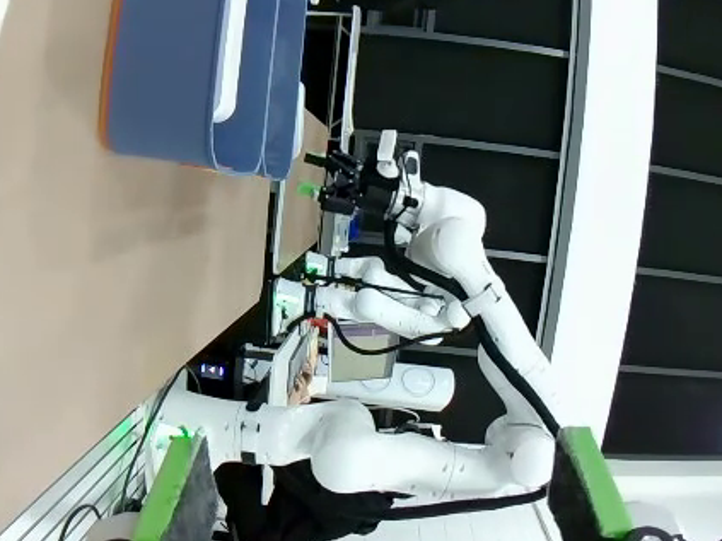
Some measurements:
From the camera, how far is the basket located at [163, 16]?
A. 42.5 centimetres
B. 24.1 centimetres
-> A
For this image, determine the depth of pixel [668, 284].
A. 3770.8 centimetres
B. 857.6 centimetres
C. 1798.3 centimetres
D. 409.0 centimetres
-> D
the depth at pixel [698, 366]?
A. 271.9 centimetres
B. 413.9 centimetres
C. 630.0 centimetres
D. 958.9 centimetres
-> B
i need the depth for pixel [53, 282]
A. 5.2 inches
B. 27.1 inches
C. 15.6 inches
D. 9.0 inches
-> C
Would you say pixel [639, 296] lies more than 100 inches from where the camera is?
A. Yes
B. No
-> A
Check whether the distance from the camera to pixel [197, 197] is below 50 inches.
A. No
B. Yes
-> B
